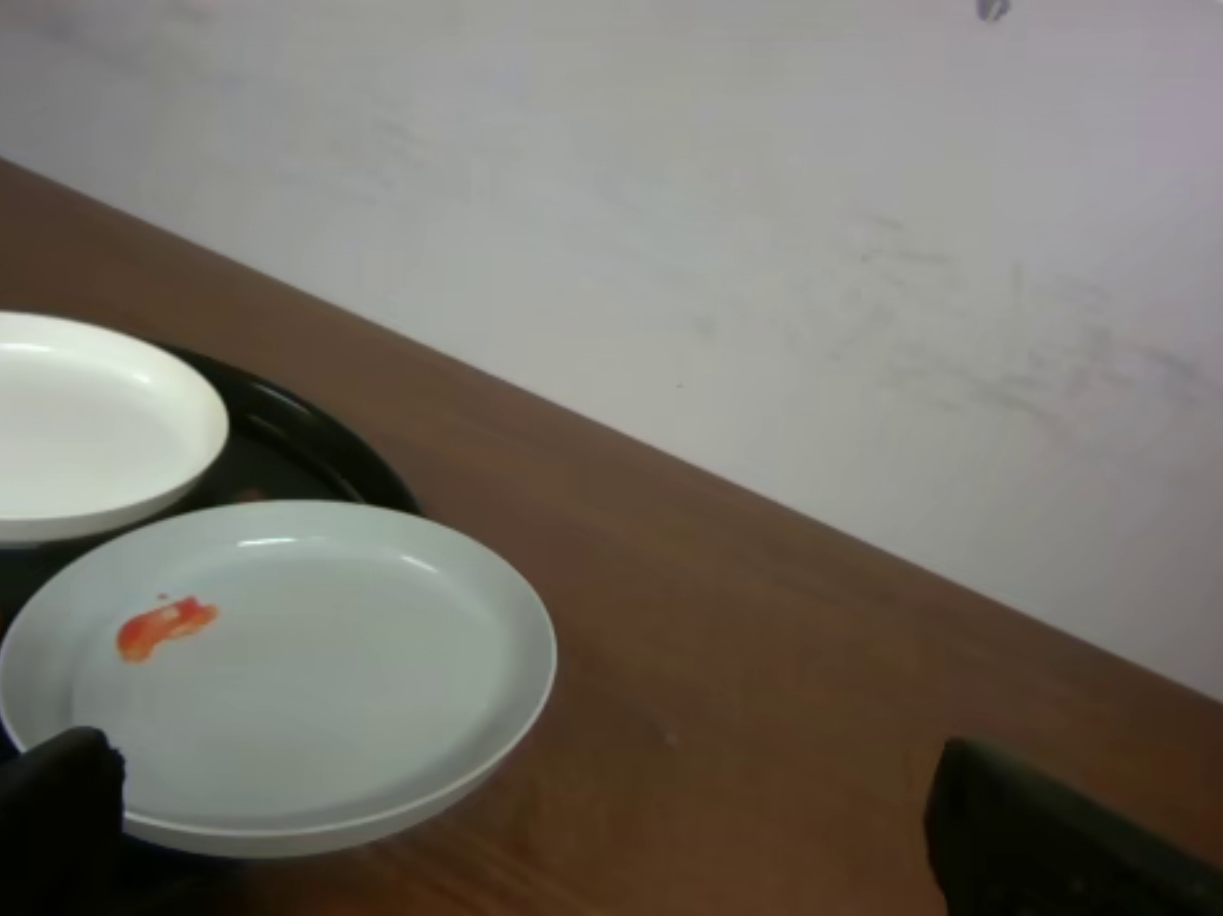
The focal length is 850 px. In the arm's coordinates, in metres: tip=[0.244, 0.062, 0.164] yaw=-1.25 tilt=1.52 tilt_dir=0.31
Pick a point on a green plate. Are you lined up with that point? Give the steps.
Green plate: at (297, 662)
Where the gripper would land if lowered straight down: below the image
Offset right in the image ≈ -0.042 m
Offset up in the image ≈ 0.191 m
Image right, in the arm's axes = (cos(yaw), sin(yaw)) = (cos(-1.25), sin(-1.25)) = (0.315, -0.949)
Image up, in the arm's axes = (-sin(yaw), cos(yaw)) = (0.949, 0.315)
Move = offset right · image right + offset up · image up = -0.042 · (0.315, -0.949) + 0.191 · (0.949, 0.315) = (0.168, 0.100) m
Target = tip + move = (0.244, 0.062) + (0.168, 0.100) = (0.412, 0.162) m
Length of the move = √(0.168² + 0.100²) = 0.196 m
Lined up (within 0.02 m)? 0.196 ≥ 0.02, so no
